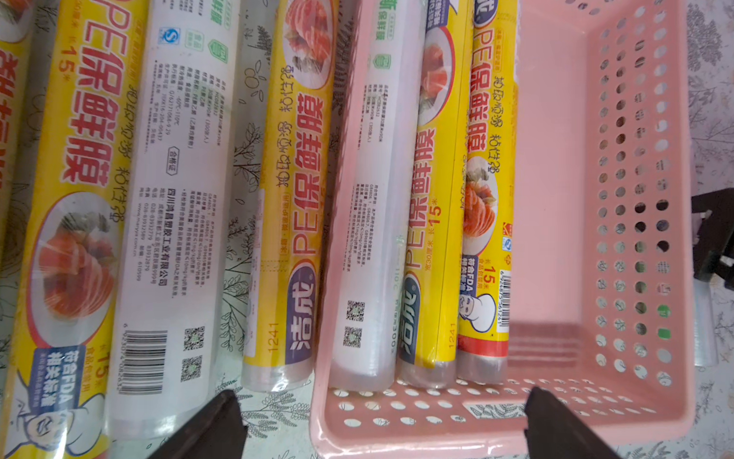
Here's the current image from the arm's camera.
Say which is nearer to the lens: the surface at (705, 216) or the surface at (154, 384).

surface at (154, 384)

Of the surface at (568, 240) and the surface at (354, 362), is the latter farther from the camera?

No.

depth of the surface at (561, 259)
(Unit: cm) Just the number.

27

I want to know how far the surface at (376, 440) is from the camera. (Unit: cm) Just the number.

15

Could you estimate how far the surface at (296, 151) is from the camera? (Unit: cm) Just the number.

19

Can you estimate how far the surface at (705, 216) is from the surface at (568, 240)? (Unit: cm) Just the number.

11

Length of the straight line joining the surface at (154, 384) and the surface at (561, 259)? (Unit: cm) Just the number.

30

